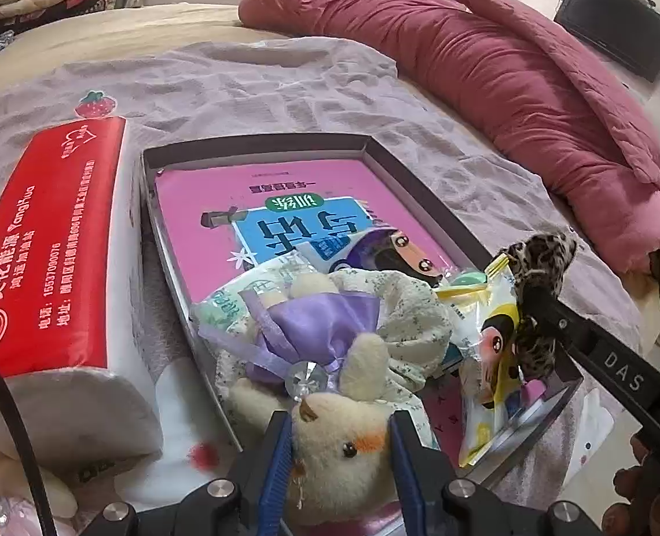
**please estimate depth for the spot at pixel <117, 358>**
approximately 3.6 inches

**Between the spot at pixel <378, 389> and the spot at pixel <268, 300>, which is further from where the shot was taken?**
the spot at pixel <268, 300>

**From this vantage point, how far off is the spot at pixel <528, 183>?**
approximately 17.0 inches

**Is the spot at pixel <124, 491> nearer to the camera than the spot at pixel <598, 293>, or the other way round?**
the spot at pixel <124, 491>

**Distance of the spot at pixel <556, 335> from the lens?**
approximately 6.2 inches

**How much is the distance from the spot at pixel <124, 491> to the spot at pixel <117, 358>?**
approximately 3.2 inches

